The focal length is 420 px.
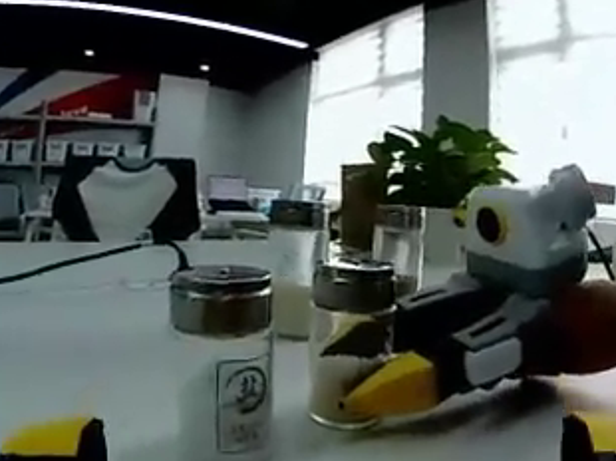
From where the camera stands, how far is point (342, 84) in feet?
13.402

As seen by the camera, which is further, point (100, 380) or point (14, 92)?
point (14, 92)

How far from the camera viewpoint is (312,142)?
177.12 inches

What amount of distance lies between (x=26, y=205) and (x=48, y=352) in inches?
192.57

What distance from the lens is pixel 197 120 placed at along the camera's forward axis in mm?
5260

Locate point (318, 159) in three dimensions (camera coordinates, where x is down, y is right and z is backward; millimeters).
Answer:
(-744, 111, -4372)

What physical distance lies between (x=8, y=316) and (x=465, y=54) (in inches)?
123.35

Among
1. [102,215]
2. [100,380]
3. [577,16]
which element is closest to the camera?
[100,380]

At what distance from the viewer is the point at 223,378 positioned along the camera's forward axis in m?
0.159

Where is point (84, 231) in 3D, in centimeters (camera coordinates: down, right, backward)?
(0.0, -66.8, -112.1)

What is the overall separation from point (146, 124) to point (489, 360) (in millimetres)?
5273

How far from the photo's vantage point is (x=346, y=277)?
208 millimetres

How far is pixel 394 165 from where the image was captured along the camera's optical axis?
1125 mm

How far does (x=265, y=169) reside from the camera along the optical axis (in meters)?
5.274

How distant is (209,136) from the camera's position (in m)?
5.352

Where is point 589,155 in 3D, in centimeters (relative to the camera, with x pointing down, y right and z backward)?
(-45.1, 163.9, -202.4)

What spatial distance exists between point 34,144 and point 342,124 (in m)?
3.592

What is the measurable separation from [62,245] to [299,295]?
0.825 meters

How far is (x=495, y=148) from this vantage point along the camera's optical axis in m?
0.944

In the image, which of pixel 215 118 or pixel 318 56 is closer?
pixel 318 56

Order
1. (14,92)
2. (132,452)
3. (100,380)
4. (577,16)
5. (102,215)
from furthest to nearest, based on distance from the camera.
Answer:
(14,92), (577,16), (102,215), (100,380), (132,452)

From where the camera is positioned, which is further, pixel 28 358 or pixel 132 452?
pixel 28 358

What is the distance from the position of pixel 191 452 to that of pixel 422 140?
3.209 feet
